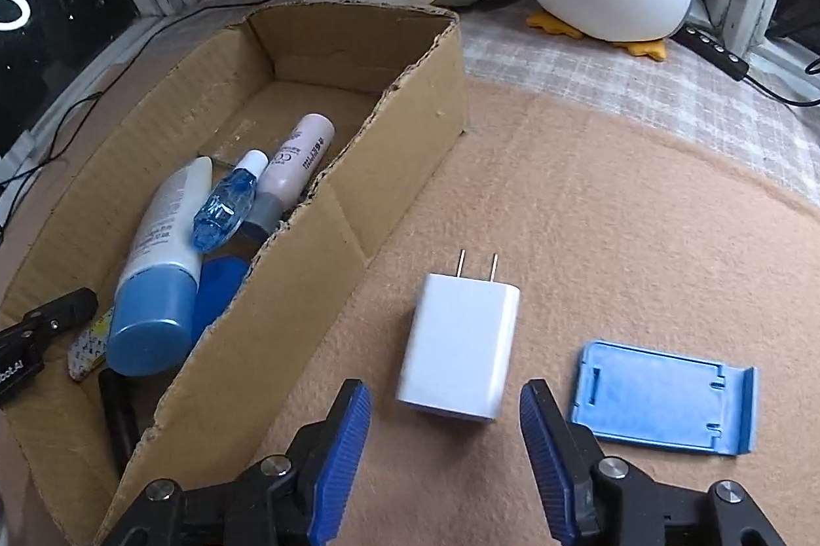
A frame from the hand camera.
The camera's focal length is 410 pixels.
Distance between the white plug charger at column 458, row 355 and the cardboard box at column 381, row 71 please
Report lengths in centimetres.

16.5 cm

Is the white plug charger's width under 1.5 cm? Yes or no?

no

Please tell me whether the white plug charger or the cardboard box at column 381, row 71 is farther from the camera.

the cardboard box

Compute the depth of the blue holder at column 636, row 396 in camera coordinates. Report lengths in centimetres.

13.3 cm

